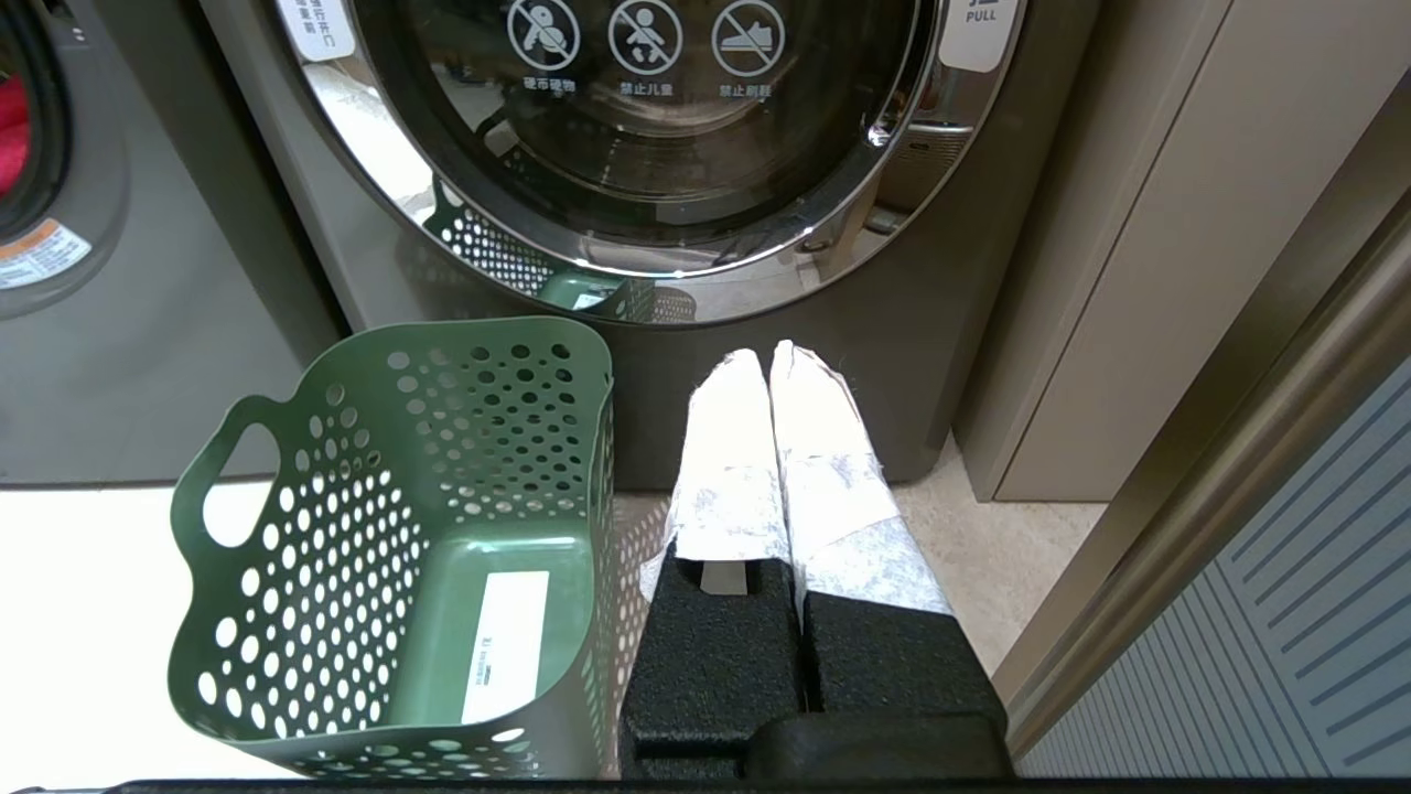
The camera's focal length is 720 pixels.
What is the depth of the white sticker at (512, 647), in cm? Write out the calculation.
True size ≈ 7.0 cm
Edge pixels: (474, 643), (539, 651)
Apparent size = √((539 − 474)² + (651 − 643)²) = 65 px
Depth = focal length × true size / apparent size = 720 × 7.0 / 65 = 77.5 cm
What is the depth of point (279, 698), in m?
0.543
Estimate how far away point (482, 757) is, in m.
0.479
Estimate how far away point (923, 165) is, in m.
0.572
